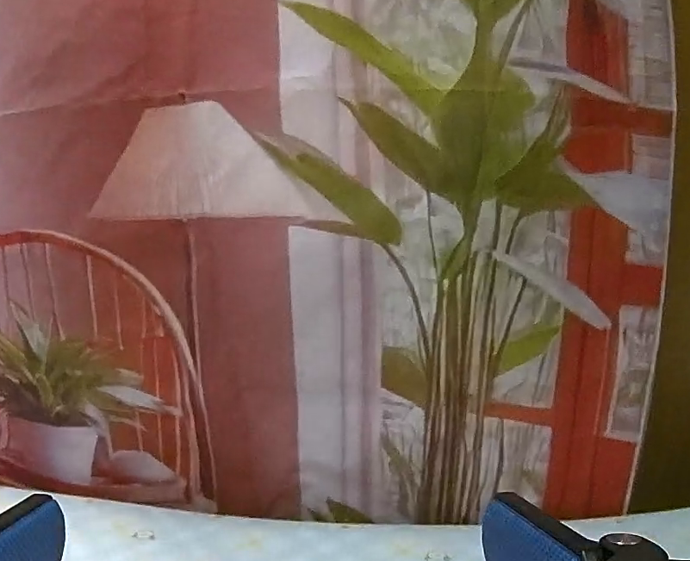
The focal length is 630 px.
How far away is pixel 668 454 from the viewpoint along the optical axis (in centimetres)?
65.6

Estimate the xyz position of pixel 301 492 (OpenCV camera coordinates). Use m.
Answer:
(-0.050, 0.249, 0.732)

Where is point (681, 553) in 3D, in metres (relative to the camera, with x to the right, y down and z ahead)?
(0.354, 0.266, 0.553)

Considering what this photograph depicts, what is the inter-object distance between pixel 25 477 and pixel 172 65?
1.922 ft

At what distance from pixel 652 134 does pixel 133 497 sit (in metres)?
0.738

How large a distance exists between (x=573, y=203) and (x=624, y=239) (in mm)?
64

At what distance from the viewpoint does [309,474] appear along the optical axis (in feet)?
2.375

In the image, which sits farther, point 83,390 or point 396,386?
point 83,390

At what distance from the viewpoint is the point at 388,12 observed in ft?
1.905

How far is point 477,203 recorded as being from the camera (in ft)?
2.016

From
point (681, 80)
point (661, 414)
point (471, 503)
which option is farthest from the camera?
point (471, 503)

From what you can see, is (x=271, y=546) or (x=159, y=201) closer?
(x=271, y=546)

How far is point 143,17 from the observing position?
611mm

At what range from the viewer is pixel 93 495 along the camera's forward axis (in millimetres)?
765

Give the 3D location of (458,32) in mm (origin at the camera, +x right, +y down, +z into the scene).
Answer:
(111, -236, 577)

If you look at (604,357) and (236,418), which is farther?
(236,418)

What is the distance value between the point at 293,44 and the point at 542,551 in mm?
577

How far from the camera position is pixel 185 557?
1.933 feet

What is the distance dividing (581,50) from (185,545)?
631mm

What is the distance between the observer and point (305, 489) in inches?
28.73

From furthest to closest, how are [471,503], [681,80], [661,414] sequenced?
[471,503]
[661,414]
[681,80]

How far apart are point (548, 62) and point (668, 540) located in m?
0.494

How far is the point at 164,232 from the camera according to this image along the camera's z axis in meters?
0.667
